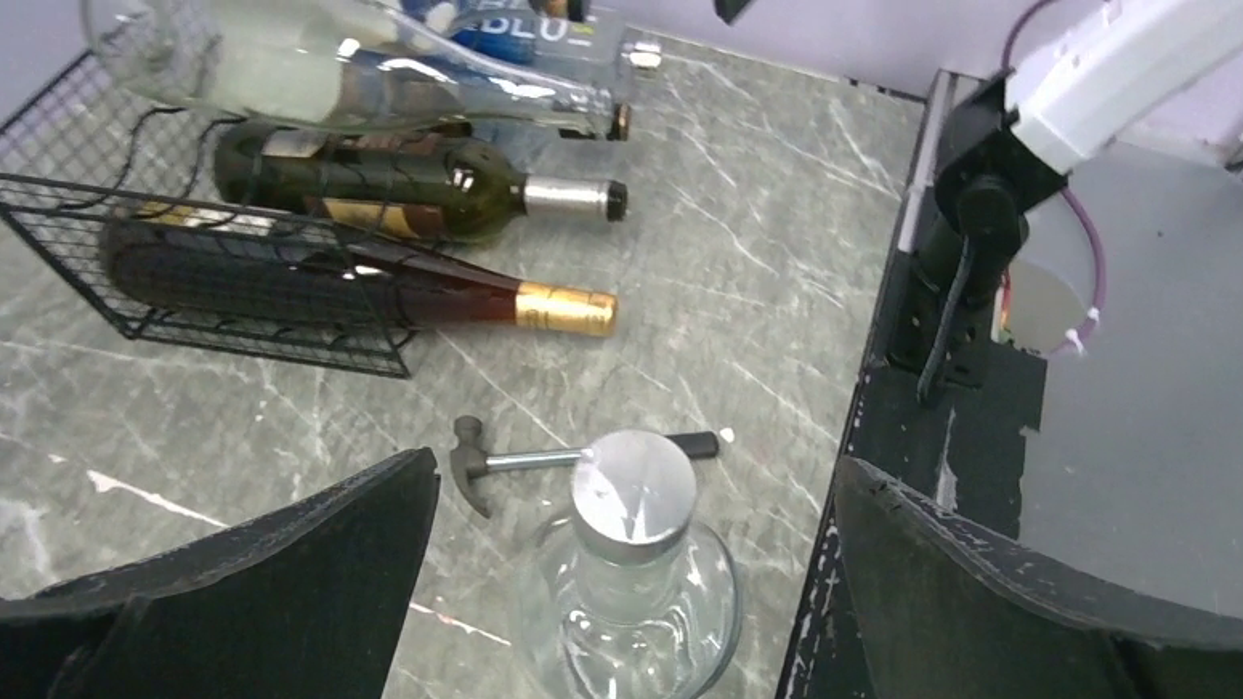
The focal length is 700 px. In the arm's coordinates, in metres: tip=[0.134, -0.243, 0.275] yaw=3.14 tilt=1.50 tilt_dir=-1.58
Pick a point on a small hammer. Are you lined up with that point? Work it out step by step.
Small hammer: at (528, 460)
Where the gripper would land if it went straight down: (632, 524)
Error right in the picture ≈ -0.067 m
Error up in the picture ≈ 0.139 m
Picture right, in the arm's axes = (cos(yaw), sin(yaw)) = (cos(3.14), sin(3.14)) = (-1.000, 0.002)
Picture up, in the arm's axes = (-sin(yaw), cos(yaw)) = (-0.002, -1.000)
Move = error right × picture right + error up × picture up = -0.067 × (-1.000, 0.002) + 0.139 × (-0.002, -1.000) = (0.067, -0.139) m
Goal = tip + move = (0.134, -0.243) + (0.067, -0.139) = (0.201, -0.382) m
Distance to move = √(0.067² + (-0.139)²) = 0.154 m
Lined up (within 0.02 m)? 0.154 ≥ 0.02, so no
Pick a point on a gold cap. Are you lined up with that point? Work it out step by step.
Gold cap: at (565, 308)
Where the gripper would land if it went straight down: (632, 524)
Error right in the picture ≈ -0.048 m
Error up in the picture ≈ 0.227 m
Picture right, in the arm's axes = (cos(yaw), sin(yaw)) = (cos(3.14), sin(3.14)) = (-1.000, 0.002)
Picture up, in the arm's axes = (-sin(yaw), cos(yaw)) = (-0.002, -1.000)
Move = error right × picture right + error up × picture up = -0.048 × (-1.000, 0.002) + 0.227 × (-0.002, -1.000) = (0.048, -0.227) m
Goal = tip + move = (0.134, -0.243) + (0.048, -0.227) = (0.182, -0.470) m
Distance to move = √(0.048² + (-0.227)²) = 0.232 m
Lined up (within 0.02 m)? 0.232 ≥ 0.02, so no
